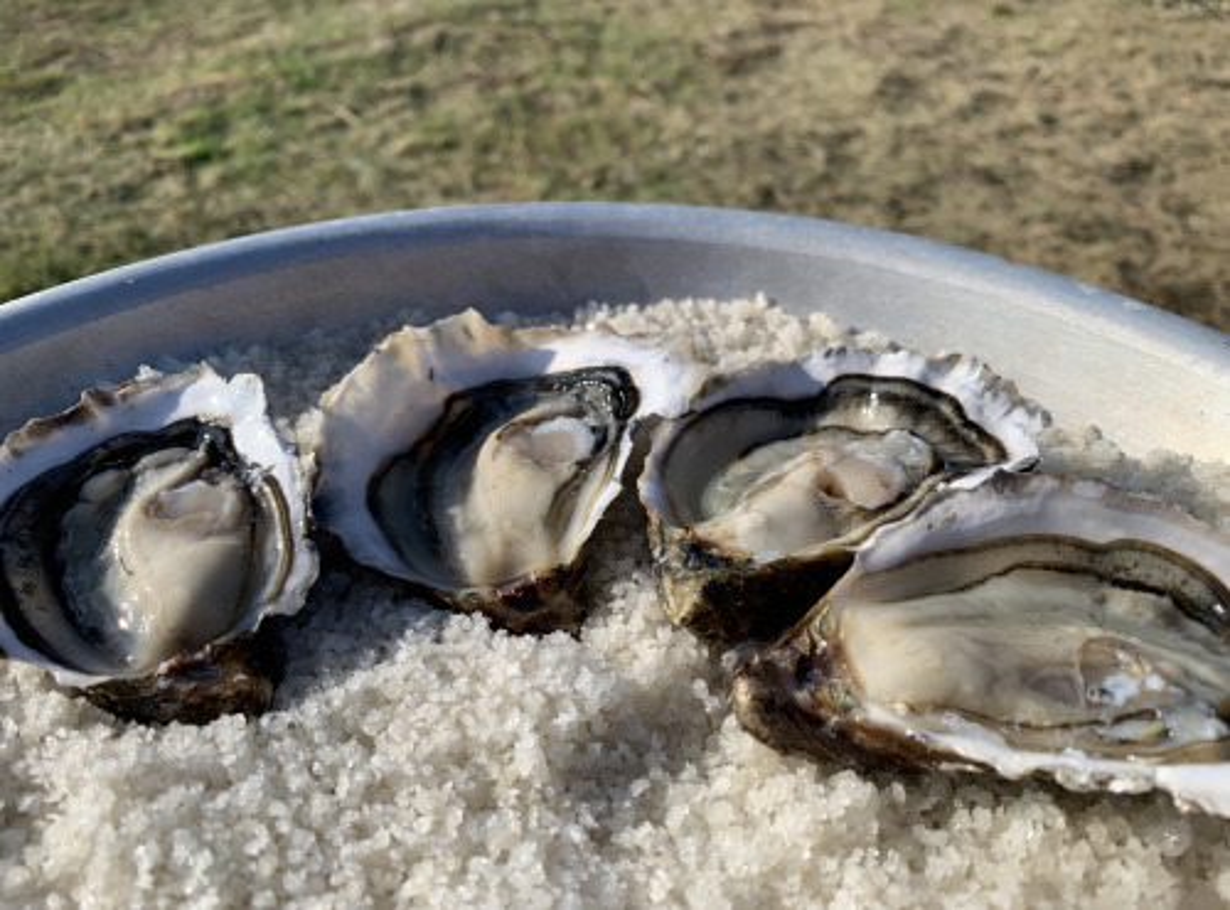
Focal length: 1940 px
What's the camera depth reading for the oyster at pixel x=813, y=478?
39 centimeters

